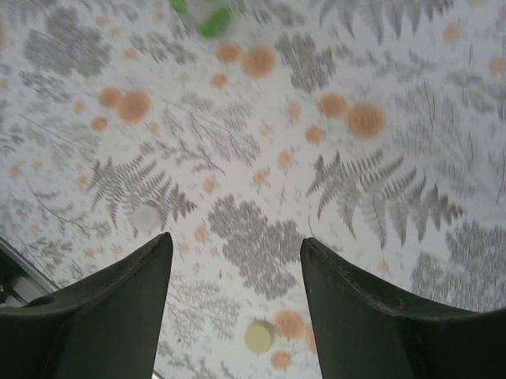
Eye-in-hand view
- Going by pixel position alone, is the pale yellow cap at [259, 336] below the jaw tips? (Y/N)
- Y
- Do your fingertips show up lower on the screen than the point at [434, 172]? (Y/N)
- Y
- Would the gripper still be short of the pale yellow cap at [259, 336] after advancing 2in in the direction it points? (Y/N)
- N
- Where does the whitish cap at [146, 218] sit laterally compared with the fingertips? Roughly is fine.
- 5in left
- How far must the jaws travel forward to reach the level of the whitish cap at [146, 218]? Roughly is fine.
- 7in
